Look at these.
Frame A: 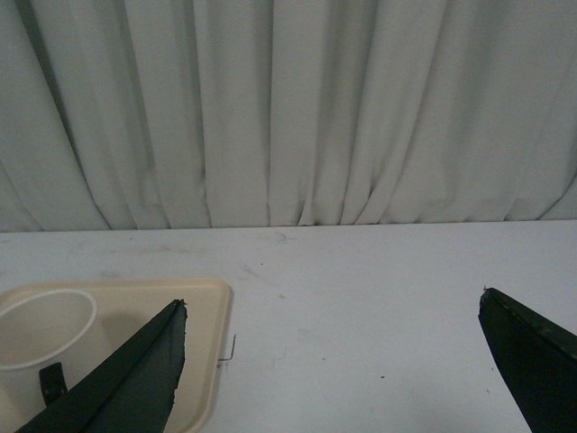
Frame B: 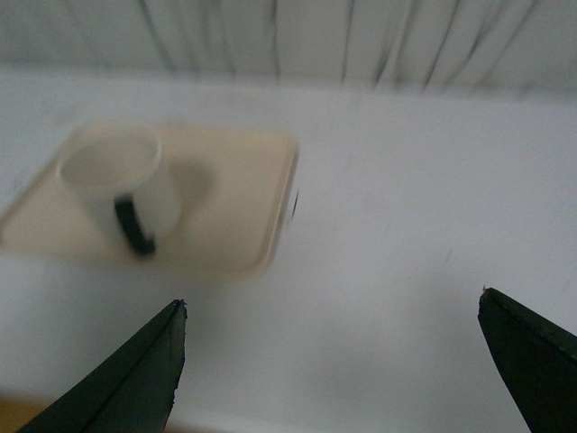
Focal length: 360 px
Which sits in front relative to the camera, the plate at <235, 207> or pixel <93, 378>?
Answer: Going with pixel <93, 378>.
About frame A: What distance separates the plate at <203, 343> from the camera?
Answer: 41.0 centimeters, roughly.
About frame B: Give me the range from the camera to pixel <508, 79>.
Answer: About 48.4 centimeters from the camera.
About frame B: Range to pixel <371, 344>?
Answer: It's 31.2 centimeters away.
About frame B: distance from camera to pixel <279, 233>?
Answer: Pixel <279, 233> sits about 39.6 centimeters away.
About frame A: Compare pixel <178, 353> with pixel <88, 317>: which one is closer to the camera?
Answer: Looks like pixel <178, 353>.
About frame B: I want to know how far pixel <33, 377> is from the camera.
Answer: It's roughly 29.9 centimeters from the lens.
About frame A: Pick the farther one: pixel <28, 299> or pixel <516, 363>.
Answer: Pixel <28, 299> is deeper.
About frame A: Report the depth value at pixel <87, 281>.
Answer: Estimated at 49.4 centimeters.
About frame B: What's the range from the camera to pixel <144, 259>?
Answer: 36.9 centimeters, roughly.
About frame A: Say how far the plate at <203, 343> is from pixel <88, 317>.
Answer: I get 12.4 centimeters.
